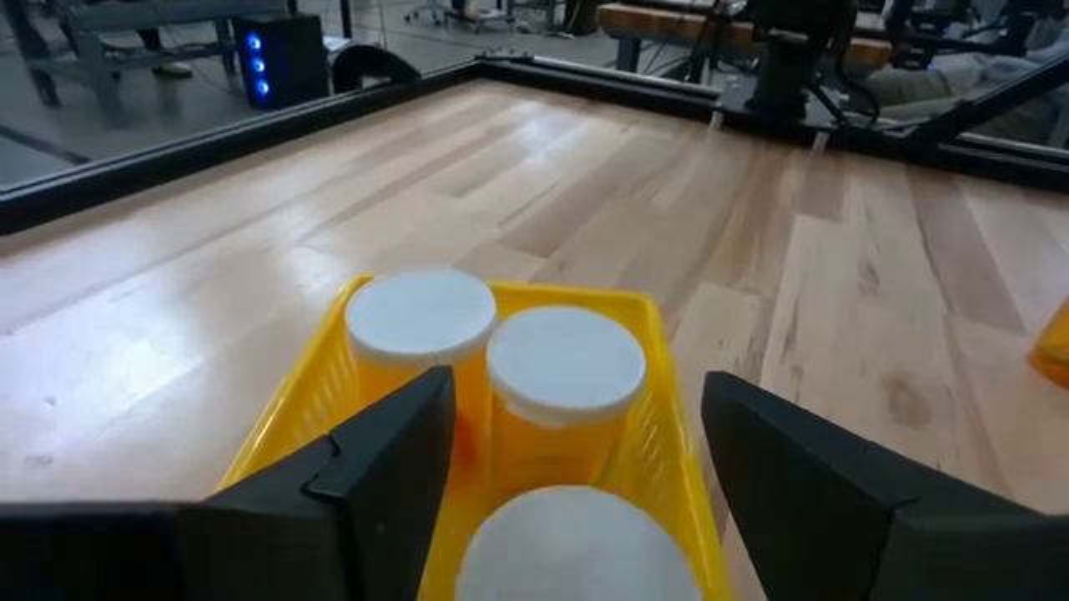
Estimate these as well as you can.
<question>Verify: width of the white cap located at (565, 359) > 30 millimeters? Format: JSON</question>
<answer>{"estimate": true}</answer>
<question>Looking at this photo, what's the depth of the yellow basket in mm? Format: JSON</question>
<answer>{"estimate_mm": 149}</answer>
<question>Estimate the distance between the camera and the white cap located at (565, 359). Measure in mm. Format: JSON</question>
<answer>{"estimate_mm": 155}</answer>
